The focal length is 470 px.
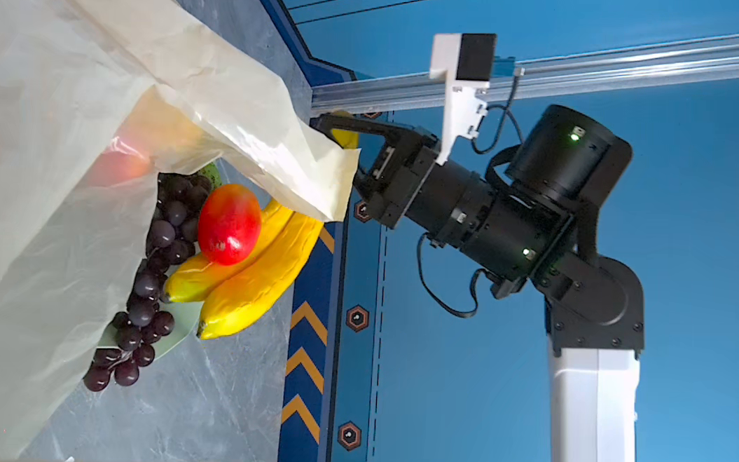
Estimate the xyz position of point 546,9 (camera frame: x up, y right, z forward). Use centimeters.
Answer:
(30.4, 25.4, 77.8)

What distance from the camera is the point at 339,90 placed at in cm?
96.7

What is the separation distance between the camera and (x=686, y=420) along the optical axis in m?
0.742

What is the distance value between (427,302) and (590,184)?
1.643ft

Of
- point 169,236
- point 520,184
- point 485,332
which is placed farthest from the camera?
point 485,332

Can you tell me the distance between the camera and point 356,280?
896mm

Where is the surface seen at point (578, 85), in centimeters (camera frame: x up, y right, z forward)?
(22.5, 34.2, 88.5)

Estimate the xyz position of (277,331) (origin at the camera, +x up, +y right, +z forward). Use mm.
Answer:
(-158, -159, 766)

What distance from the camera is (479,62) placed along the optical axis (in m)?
0.378

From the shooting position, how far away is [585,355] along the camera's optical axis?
1.245 feet

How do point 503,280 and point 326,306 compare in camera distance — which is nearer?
point 503,280

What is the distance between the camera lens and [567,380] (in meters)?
0.385

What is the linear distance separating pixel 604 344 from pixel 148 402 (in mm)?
415

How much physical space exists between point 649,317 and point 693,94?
34.1 centimetres

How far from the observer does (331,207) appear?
311 mm

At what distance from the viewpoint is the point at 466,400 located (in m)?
0.808

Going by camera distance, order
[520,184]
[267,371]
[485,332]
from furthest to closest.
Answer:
1. [485,332]
2. [267,371]
3. [520,184]

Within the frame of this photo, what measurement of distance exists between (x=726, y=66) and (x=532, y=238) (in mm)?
644

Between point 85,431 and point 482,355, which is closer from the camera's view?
point 85,431

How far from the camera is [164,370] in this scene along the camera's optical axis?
478mm

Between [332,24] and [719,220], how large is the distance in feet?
2.160

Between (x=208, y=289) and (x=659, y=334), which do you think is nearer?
(x=208, y=289)

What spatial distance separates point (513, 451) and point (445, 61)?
0.620 m
